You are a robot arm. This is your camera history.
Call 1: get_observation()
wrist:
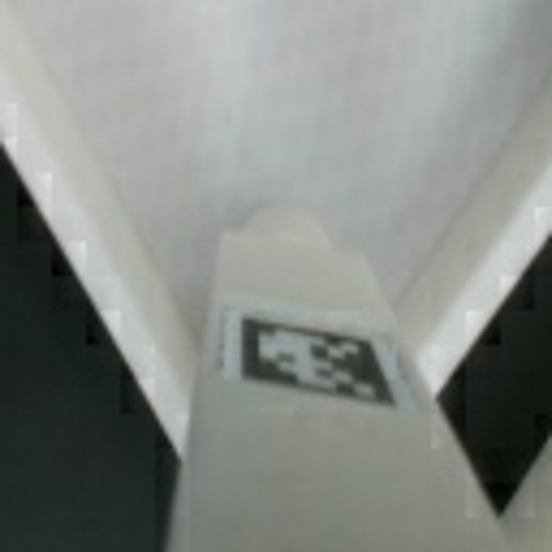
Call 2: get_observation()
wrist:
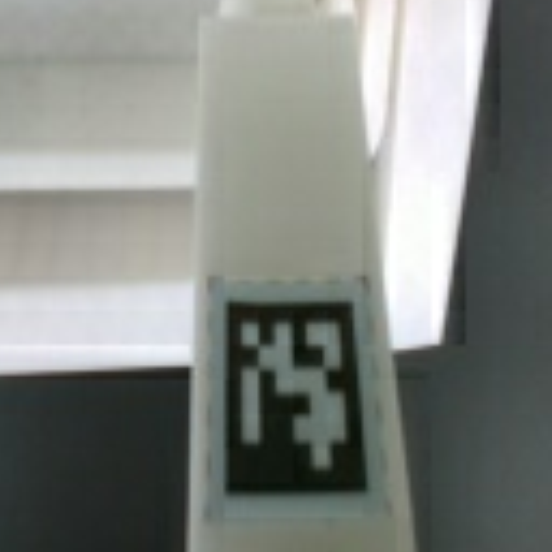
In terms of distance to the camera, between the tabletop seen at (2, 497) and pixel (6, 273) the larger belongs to the tabletop seen at (2, 497).
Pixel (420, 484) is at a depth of 29 cm.
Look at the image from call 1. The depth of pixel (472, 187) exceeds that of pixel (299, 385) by 8 cm.
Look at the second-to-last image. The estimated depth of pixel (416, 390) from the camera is 10 cm.
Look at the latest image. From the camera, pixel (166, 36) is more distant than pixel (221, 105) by 10 cm.
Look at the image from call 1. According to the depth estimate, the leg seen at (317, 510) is 6 cm from the camera.
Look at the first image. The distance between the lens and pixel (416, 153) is 17 cm.
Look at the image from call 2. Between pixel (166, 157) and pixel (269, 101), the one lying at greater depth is pixel (166, 157).
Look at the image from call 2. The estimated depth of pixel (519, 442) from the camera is 28 cm.
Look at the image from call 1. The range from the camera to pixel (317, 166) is 17 cm.
